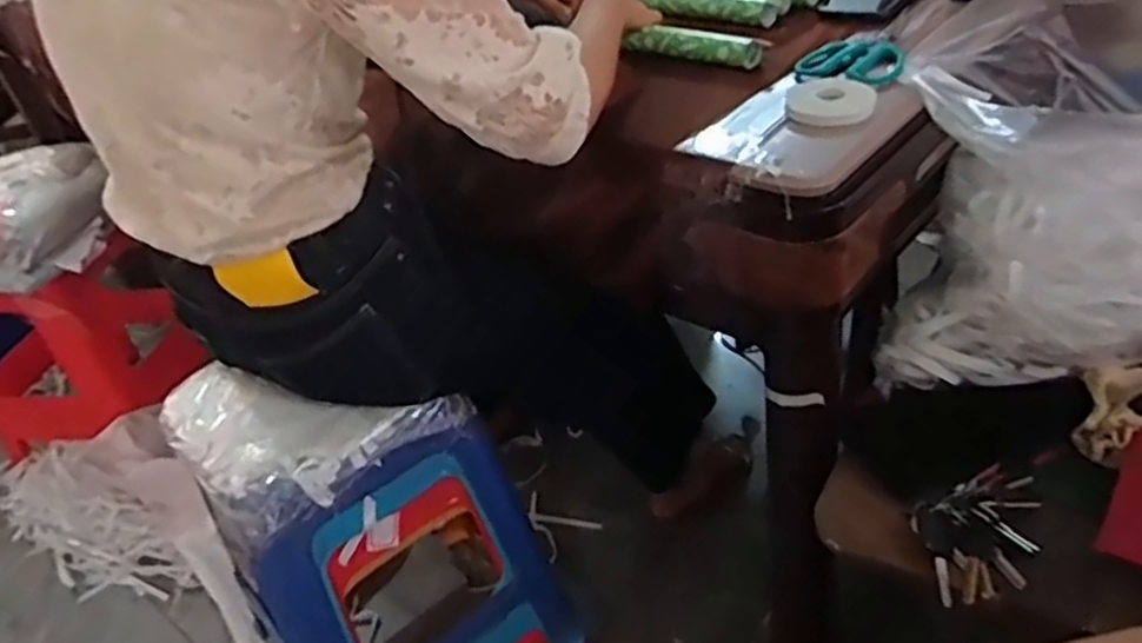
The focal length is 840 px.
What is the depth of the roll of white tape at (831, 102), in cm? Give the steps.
Edge pixels: (784, 107), (877, 97)
Physical size ≈ 8.1 cm
Size in the image = sqrt((877 - 784)^2 + (107 - 97)^2) = 94 px
Depth = focal length * physical size / size in the image = 840 * 8.1 / 94 = 72.4 cm
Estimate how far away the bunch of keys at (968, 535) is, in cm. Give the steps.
Edge pixels: (911, 526), (1034, 480)
Physical size ≈ 10.5 cm
Size in the image = sqrt((1034 - 911)^2 + (526 - 480)^2) = 131 px
Depth = focal length * physical size / size in the image = 840 * 10.5 / 131 = 67.3 cm
